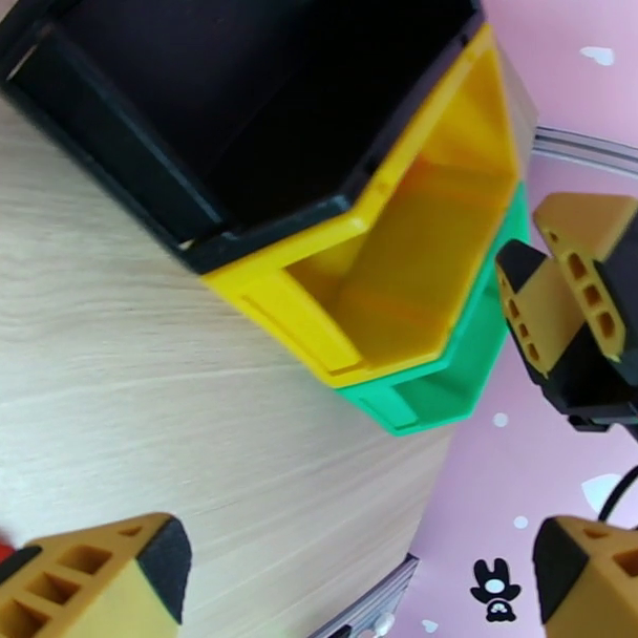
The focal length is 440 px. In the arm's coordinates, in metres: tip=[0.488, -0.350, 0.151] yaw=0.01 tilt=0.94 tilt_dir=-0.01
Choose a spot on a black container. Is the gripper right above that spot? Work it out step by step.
Black container: at (250, 105)
Spot straight below the gripper: (99, 353)
Offset right in the picture ≈ 0.090 m
Offset up in the picture ≈ 0.090 m
Picture right, in the arm's axes = (cos(yaw), sin(yaw)) = (cos(0.01), sin(0.01)) = (1.000, 0.010)
Picture up, in the arm's axes = (-sin(yaw), cos(yaw)) = (-0.010, 1.000)
Move = offset right × picture right + offset up × picture up = 0.090 × (1.000, 0.010) + 0.090 × (-0.010, 1.000) = (0.089, 0.091) m
Target = tip + move = (0.488, -0.350) + (0.089, 0.091) = (0.577, -0.259) m
Distance to move = √(0.089² + 0.091²) = 0.127 m
Lined up (within 0.02 m)? 0.127 ≥ 0.02, so no
